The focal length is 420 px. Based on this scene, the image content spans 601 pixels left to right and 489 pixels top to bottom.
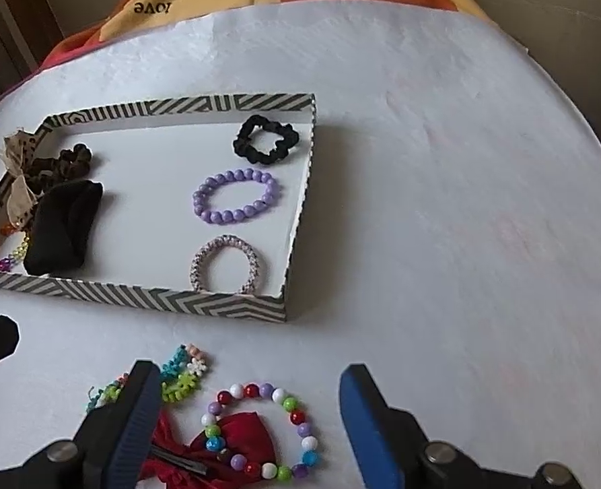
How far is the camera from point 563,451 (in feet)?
0.679

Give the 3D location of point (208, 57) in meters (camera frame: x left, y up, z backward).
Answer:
(0.101, 0.221, -0.441)

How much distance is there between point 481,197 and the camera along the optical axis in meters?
0.338

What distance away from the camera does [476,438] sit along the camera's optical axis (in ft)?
0.728

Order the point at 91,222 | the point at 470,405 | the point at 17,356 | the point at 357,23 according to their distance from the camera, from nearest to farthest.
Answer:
the point at 470,405 → the point at 17,356 → the point at 91,222 → the point at 357,23

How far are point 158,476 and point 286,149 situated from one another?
287 mm

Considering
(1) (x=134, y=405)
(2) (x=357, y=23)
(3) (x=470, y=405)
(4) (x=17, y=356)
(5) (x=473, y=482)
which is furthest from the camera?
(2) (x=357, y=23)

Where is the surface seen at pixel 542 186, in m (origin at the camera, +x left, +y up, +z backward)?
(-0.233, 0.057, -0.343)

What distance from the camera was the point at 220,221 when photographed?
1.094ft

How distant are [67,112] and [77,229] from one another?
0.190 m

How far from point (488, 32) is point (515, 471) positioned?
19.17 inches

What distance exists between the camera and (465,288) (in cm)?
28.7

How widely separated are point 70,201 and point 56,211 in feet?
0.062

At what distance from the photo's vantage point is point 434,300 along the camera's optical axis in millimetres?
283

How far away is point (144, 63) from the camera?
456mm

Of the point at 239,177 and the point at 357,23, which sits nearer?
the point at 239,177

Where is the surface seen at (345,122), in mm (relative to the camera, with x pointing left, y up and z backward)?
(-48, 124, -408)

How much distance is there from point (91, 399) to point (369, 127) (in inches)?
13.67

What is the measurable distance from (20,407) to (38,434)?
31 mm

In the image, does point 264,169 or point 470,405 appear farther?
point 264,169

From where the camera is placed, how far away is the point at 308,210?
340 mm

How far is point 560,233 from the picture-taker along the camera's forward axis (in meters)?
0.310

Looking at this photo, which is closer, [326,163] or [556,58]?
[326,163]
